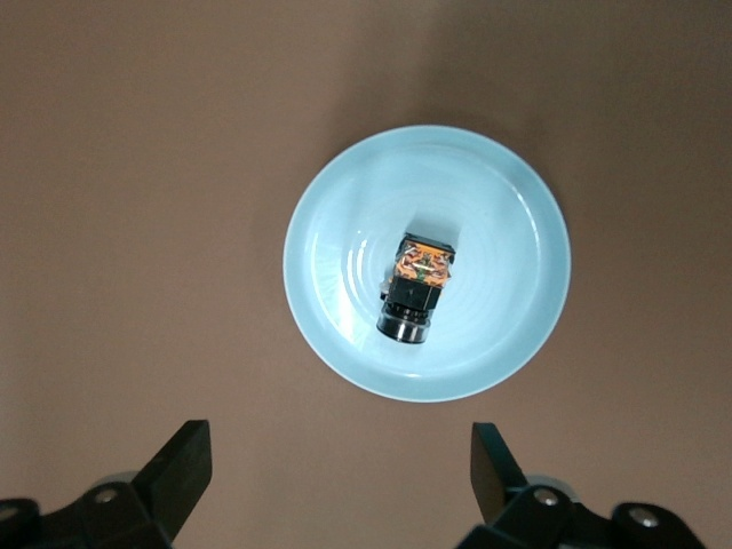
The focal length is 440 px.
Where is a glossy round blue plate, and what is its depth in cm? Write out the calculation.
Position in the image: (443, 183)
Opposite edges: (284, 263), (570, 263)
Apparent size = 570 - 284 = 286 px
Actual size: about 18.6 cm
Distance = focal length * actual size / apparent size = 440 * 18.6 / 286 = 28.6 cm
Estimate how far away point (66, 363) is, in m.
0.354
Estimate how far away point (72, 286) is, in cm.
33.6
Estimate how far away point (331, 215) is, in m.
0.295
